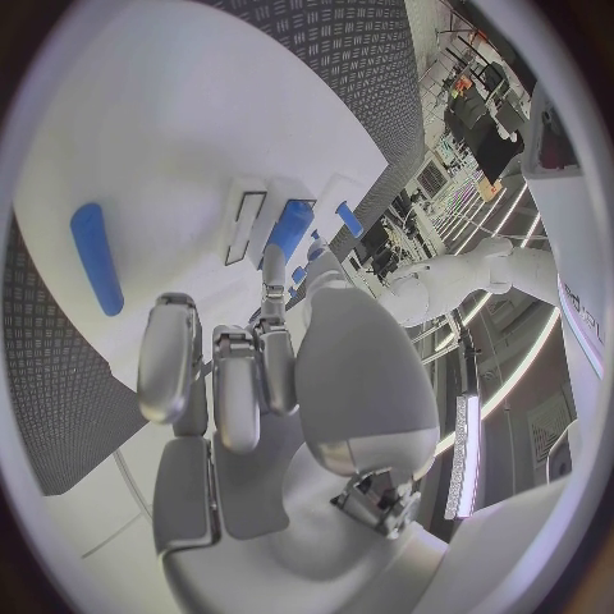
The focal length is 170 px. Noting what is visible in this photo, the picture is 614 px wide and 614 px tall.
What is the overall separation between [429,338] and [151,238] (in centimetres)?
279.5

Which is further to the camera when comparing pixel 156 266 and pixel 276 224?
pixel 276 224

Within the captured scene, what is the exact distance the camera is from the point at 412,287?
1.007ft

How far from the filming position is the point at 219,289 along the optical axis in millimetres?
170

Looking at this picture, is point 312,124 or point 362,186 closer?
point 312,124

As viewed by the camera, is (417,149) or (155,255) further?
(417,149)

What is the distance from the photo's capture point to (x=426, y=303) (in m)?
0.303

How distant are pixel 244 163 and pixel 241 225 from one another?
0.111 ft

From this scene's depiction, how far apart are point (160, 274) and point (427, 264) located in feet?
1.444

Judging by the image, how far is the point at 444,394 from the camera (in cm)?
161.9

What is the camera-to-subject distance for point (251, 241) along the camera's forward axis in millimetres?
131

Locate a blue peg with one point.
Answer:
[96, 256]

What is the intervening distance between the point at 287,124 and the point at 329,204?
0.442 ft

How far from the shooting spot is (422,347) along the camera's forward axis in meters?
2.007

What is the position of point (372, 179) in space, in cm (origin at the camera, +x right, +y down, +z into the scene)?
(12.6, -17.6, 25.4)

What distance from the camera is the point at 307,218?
0.128 m

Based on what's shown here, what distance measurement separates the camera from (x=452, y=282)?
0.947 feet

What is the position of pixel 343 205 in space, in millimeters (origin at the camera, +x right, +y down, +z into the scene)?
(60, -113, 222)
